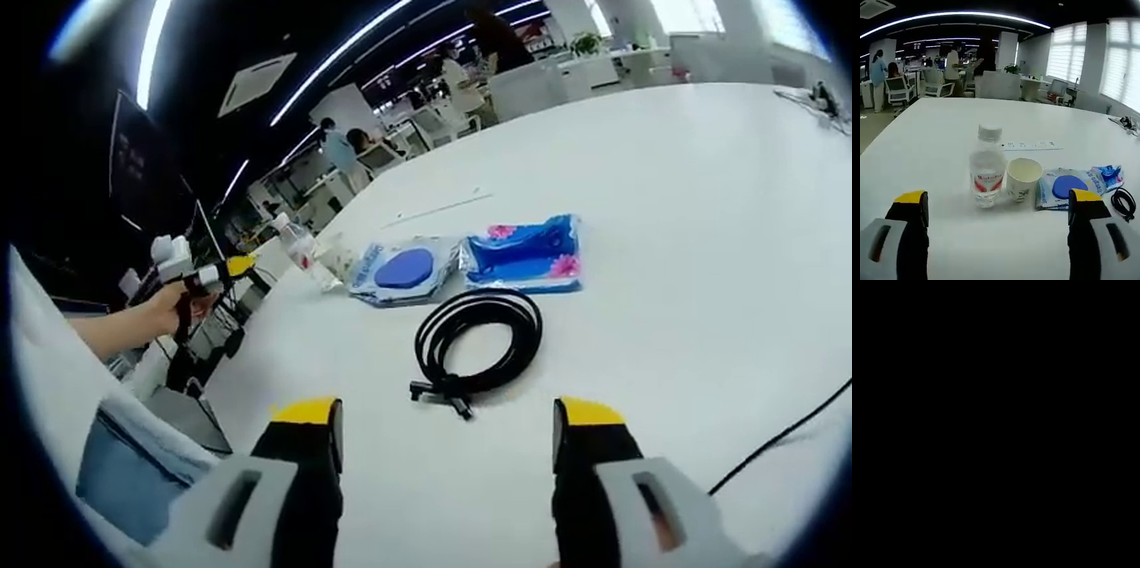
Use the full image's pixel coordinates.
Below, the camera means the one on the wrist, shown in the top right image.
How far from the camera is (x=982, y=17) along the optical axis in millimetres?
3238

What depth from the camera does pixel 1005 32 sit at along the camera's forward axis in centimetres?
444.5

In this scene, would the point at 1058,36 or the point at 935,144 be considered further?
the point at 1058,36

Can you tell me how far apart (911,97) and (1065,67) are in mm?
3893

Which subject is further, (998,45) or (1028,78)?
(998,45)

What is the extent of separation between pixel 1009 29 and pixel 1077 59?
349.7 cm

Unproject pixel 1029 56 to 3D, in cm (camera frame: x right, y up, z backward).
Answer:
(130.7, 364.1, -506.2)

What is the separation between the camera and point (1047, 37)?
11.756ft

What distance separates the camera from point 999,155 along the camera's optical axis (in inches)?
7.61

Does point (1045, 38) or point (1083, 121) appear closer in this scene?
point (1083, 121)

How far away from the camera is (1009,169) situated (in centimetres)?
25.3

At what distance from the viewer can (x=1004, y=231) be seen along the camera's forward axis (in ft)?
0.689

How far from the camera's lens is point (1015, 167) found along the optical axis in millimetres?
265

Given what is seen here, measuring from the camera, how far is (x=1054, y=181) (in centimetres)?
31.7

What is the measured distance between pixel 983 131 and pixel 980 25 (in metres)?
5.759

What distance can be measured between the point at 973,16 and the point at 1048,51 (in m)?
2.886

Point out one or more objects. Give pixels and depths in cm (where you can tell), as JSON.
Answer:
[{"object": "clear water bottle", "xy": [986, 172]}, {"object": "blue disc", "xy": [1065, 188], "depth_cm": 29.5}, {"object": "white power strip", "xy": [1031, 145], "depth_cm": 46.9}, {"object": "paper cup", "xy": [1022, 179]}, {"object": "coiled black cable", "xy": [1123, 203]}, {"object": "blue tissue pack", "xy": [1108, 175], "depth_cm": 31.8}]

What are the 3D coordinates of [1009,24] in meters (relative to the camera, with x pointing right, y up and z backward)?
(0.371, 4.346, -3.709)
